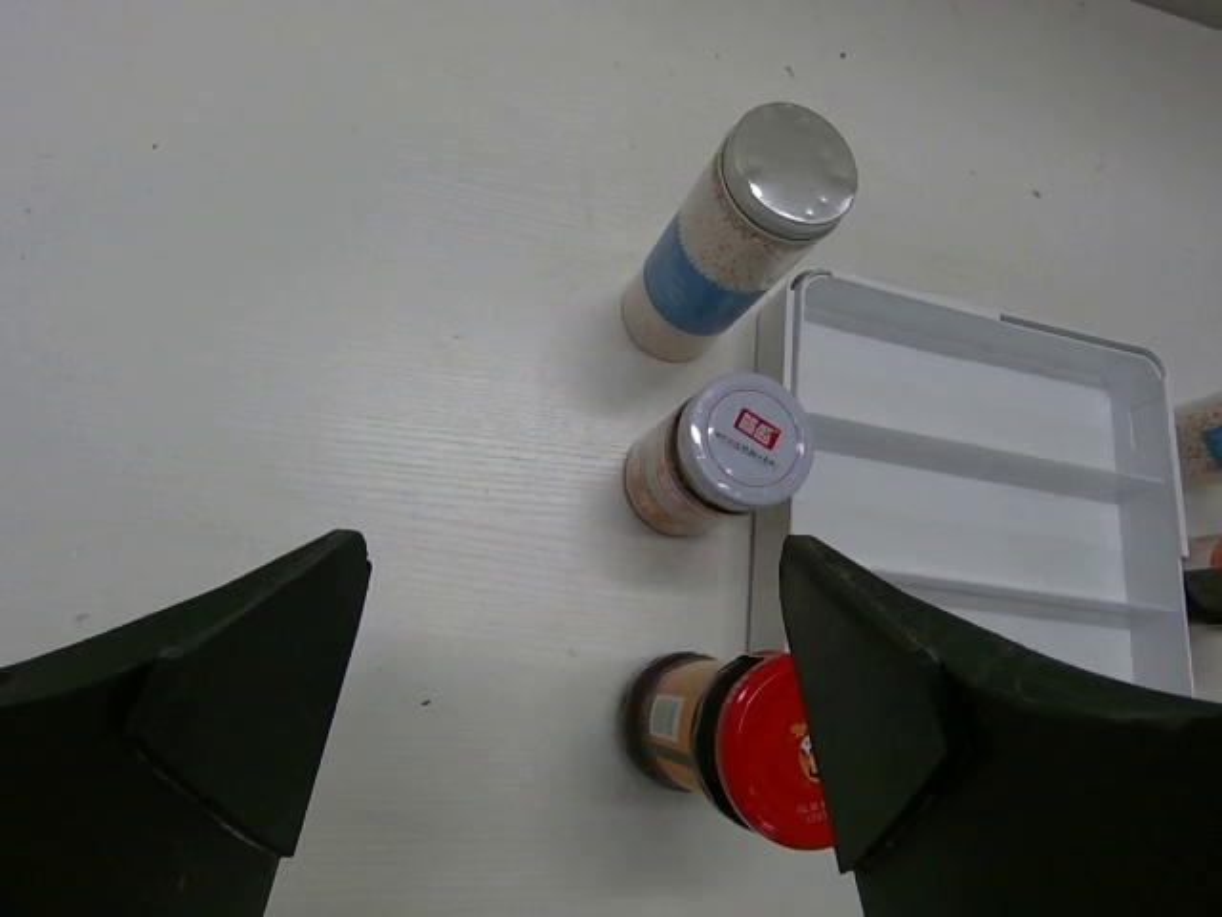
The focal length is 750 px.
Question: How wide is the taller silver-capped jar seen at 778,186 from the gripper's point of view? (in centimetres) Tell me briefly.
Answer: Something like 5.5 cm.

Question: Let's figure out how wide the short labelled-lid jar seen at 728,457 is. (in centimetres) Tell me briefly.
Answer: Approximately 5.6 cm.

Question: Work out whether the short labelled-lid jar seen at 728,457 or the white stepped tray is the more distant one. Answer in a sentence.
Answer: The white stepped tray is more distant.

